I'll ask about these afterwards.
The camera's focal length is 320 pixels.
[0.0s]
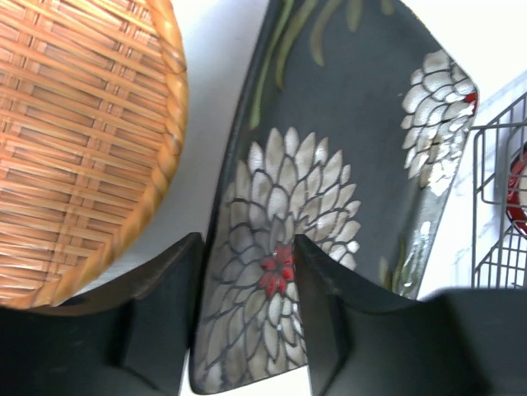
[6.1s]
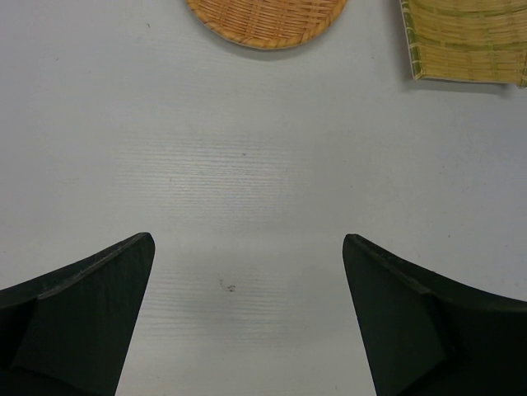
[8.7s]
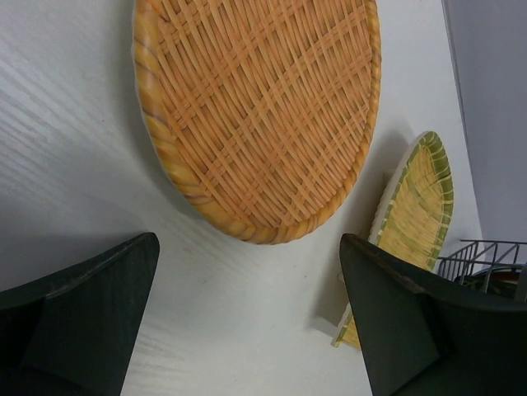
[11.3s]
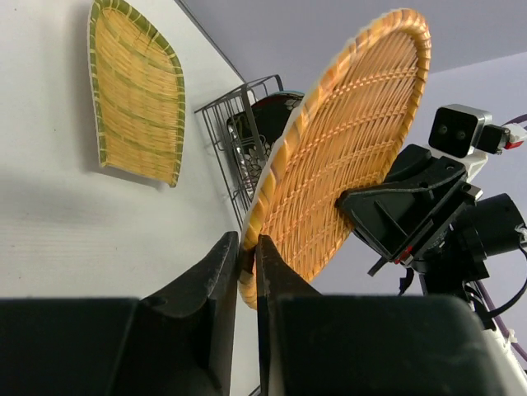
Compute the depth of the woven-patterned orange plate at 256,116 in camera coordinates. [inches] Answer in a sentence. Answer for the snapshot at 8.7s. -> The scene depth at the woven-patterned orange plate at 256,116 is 6.6 inches.
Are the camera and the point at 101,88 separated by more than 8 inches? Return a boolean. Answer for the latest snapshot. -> true
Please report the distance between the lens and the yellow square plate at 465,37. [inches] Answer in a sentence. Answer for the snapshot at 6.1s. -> From where the picture was taken, the yellow square plate at 465,37 is about 12.9 inches away.
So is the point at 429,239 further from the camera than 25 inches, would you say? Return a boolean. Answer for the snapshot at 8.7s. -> false
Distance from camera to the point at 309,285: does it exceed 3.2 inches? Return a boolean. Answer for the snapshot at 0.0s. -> true
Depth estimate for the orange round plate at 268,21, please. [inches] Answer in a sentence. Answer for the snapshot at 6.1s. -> Along the camera's viewing axis, the orange round plate at 268,21 is 12.2 inches out.
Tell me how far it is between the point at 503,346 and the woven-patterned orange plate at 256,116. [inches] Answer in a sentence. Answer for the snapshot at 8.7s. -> distance from the point at 503,346 to the woven-patterned orange plate at 256,116 is roughly 5.5 inches
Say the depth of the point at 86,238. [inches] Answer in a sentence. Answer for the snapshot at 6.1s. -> The point at 86,238 lies at roughly 11.6 inches from the camera.
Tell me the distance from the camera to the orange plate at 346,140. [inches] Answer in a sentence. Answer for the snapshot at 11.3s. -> The orange plate at 346,140 is at a depth of 7.6 inches.
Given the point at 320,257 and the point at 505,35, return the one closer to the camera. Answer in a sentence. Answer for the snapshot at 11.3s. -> Out of the point at 320,257 and the point at 505,35, closest to the camera is the point at 320,257.
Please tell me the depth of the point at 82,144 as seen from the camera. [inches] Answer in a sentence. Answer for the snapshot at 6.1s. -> Looking through the camera, the point at 82,144 is about 11.7 inches away.
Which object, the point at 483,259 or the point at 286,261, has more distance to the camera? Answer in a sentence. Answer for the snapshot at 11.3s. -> In terms of distance to the camera, between the point at 483,259 and the point at 286,261 the larger belongs to the point at 483,259.
